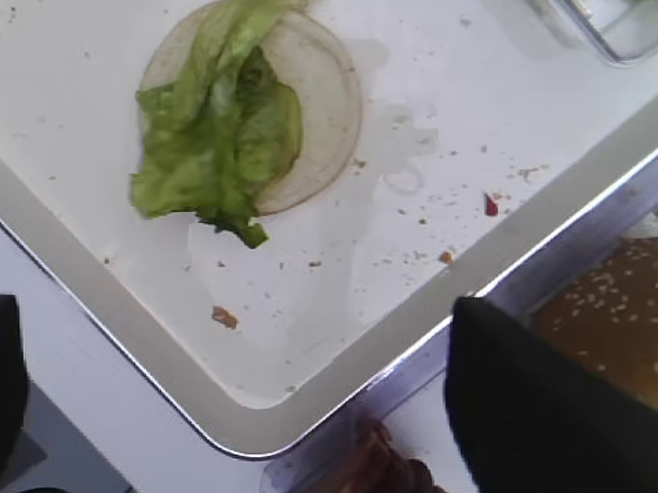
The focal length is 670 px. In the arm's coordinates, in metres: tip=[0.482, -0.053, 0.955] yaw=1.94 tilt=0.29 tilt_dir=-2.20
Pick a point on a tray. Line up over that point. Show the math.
Tray: pixel (26, 40)
Going straight down, the gripper lands at: (297, 190)
Error right in the picture ≈ -0.125 m
Error up in the picture ≈ 0.062 m
Picture right, in the arm's axes = (cos(yaw), sin(yaw)) = (cos(1.94), sin(1.94)) = (-0.361, 0.933)
Picture up, in the arm's axes = (-sin(yaw), cos(yaw)) = (-0.933, -0.361)
Move = error right * picture right + error up * picture up = -0.125 * (-0.361, 0.933) + 0.062 * (-0.933, -0.361) = (-0.013, -0.139) m
Target = tip + move = (0.482, -0.053) + (-0.013, -0.139) = (0.469, -0.192) m
Length of the move = sqrt((-0.013)^2 + (-0.139)^2) = 0.140 m
Lined up before the move (within 0.02 m)? 0.140 >= 0.02, so no
